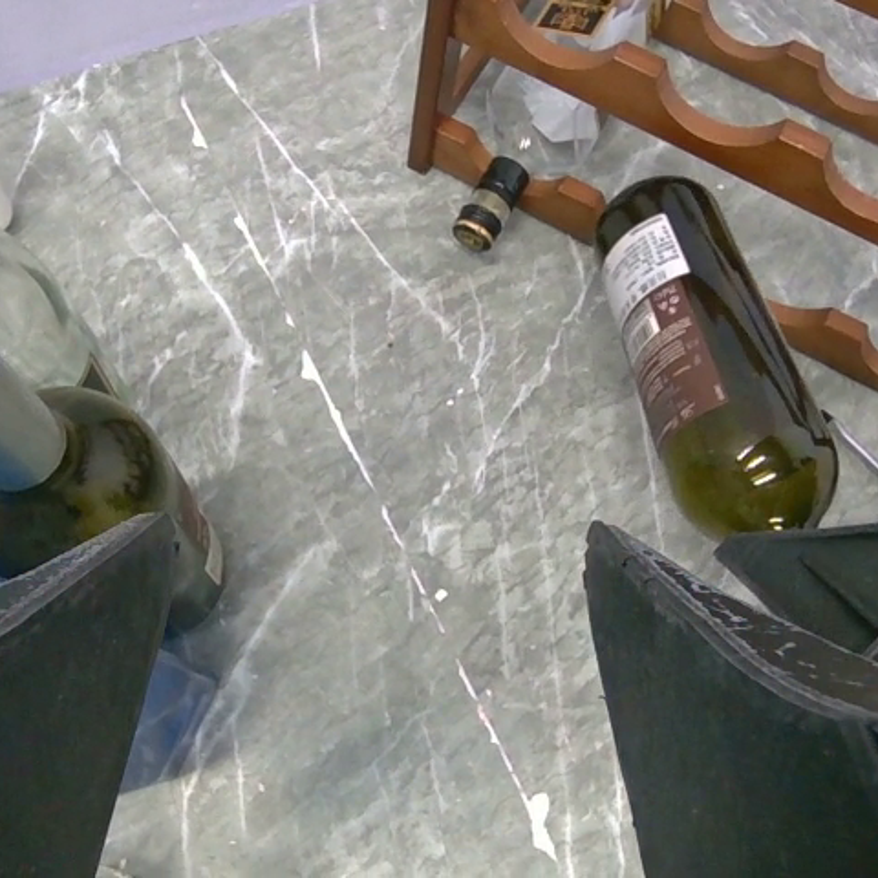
the brown label @ (679, 385) measured width: 3.7 cm
depth to the bottle @ (739, 428): 34.3 cm
depth at the brown label @ (679, 385): 36.7 cm
